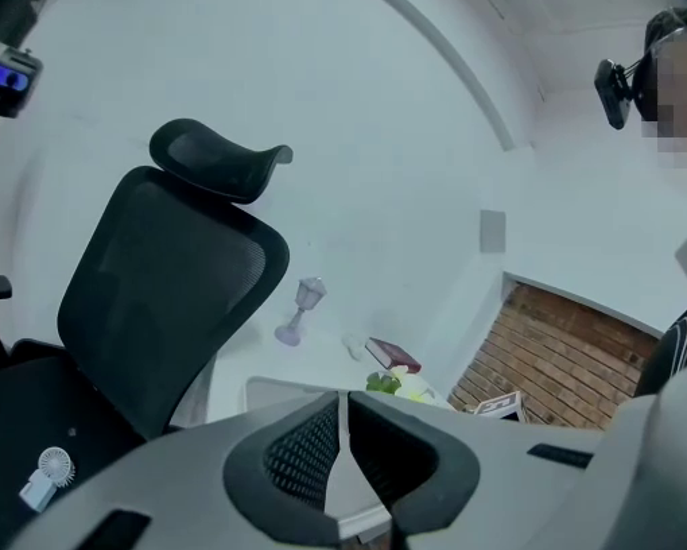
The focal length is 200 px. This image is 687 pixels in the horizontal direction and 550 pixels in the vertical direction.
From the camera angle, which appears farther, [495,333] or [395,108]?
[495,333]

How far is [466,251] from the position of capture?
3.158 ft

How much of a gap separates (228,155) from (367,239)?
19.61 inches

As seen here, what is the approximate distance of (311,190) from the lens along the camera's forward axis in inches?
23.56

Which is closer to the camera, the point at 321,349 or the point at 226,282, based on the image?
the point at 226,282

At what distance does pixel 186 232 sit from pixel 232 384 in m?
0.288

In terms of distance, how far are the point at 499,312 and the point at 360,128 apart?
1.128 meters

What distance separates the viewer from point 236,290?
0.313 meters

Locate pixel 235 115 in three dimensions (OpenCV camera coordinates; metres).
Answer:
(-0.294, -0.449, 0.450)

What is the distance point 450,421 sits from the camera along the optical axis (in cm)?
5.9

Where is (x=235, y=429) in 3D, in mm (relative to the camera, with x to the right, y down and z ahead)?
(-39, 55, 56)

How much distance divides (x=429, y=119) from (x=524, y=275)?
838mm

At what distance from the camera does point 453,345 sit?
3.036 ft

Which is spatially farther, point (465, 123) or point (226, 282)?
point (465, 123)

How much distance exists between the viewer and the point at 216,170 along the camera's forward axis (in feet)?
1.055

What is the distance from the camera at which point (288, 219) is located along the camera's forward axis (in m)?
0.593

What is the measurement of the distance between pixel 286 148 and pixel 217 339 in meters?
0.341

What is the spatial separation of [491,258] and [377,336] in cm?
74.0

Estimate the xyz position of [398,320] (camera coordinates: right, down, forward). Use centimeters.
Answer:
(24.5, 20.0, 87.5)

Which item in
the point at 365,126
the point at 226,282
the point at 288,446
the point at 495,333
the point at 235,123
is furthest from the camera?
the point at 495,333

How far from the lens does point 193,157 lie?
329 mm

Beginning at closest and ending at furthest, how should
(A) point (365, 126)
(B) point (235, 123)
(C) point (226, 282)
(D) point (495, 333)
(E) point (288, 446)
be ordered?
(E) point (288, 446)
(C) point (226, 282)
(B) point (235, 123)
(A) point (365, 126)
(D) point (495, 333)

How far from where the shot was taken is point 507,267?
90.3cm
